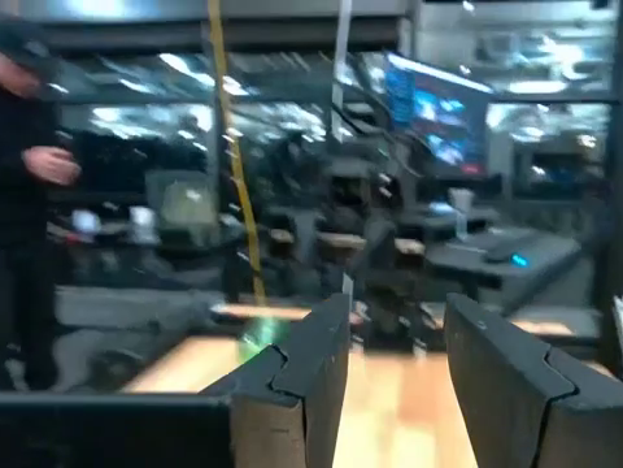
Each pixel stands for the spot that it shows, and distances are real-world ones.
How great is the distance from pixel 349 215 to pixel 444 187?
113.0 cm

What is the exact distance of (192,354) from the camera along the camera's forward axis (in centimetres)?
73.2

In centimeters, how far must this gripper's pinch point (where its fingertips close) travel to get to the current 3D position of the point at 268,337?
54.1

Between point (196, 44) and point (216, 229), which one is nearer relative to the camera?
point (216, 229)

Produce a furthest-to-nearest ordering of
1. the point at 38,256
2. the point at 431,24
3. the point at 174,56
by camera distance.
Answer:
1. the point at 174,56
2. the point at 431,24
3. the point at 38,256

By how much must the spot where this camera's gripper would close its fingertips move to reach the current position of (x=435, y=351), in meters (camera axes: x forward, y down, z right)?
(0.602, 0.184, 0.194)

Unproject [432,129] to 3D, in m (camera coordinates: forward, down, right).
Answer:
(1.404, -0.358, 0.417)

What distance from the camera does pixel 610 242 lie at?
613 millimetres

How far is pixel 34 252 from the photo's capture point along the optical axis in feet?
5.568

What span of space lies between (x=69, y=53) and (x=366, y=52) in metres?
2.360

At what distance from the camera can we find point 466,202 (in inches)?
60.41

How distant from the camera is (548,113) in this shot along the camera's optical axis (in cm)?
310.4

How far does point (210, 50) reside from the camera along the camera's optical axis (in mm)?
3310

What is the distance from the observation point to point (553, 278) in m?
0.652

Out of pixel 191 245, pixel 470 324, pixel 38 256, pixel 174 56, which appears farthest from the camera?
pixel 174 56

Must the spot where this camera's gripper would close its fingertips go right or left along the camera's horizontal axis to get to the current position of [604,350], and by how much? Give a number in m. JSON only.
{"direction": "right", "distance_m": 0.466}

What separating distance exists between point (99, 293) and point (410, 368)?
12.476ft

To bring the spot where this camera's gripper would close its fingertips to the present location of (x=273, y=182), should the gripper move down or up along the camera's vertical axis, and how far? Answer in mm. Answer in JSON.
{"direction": "up", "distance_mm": 430}

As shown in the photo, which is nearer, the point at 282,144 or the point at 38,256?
the point at 38,256

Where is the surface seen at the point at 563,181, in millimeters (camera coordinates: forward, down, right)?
(3149, -422, 2015)

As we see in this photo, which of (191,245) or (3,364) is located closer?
(3,364)

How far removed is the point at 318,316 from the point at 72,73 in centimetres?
425.3

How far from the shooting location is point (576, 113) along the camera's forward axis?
10.002 ft

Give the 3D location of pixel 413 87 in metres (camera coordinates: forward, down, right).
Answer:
(1.320, -0.468, 0.328)

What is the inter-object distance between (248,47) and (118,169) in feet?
4.906

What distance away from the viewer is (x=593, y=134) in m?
3.042

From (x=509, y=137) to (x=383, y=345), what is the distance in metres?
3.028
